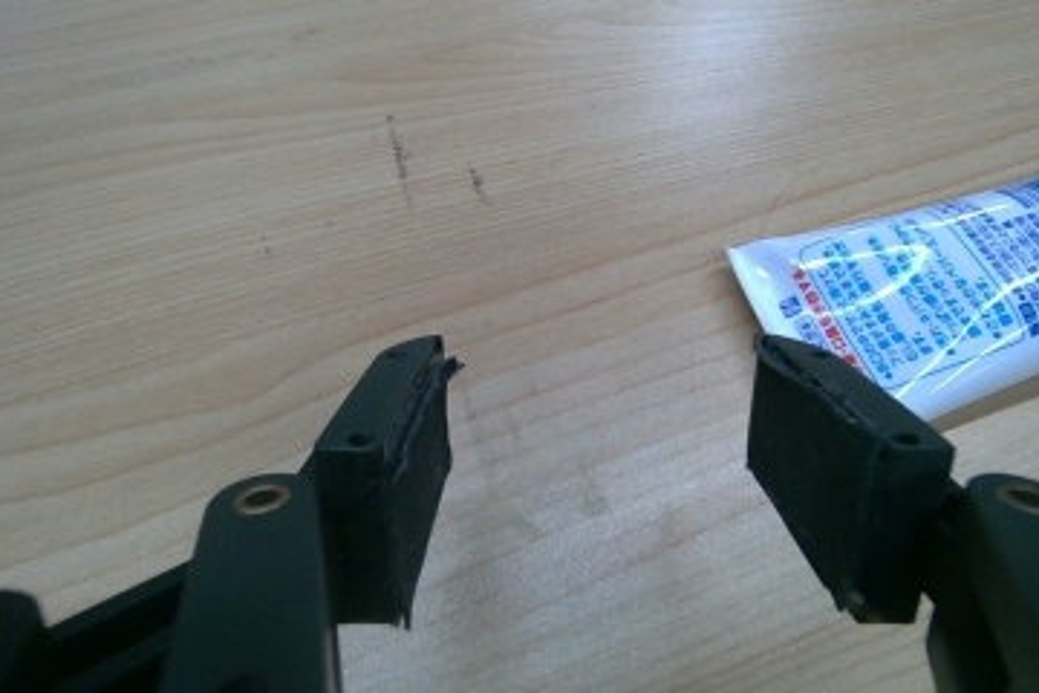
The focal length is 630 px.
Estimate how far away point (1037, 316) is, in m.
0.137
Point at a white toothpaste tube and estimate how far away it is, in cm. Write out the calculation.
Pixel: (959, 293)
Edges: (937, 207), (983, 398)
Span in the image = sqrt((983 - 937)**2 + (398 - 207)**2) = 196 px
Actual span ~ 4.7 cm
Distance from the camera = focal length * actual span / span in the image = 630 * 4.7 / 196 = 15.1 cm
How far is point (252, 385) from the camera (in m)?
0.159
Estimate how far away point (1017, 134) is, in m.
0.196
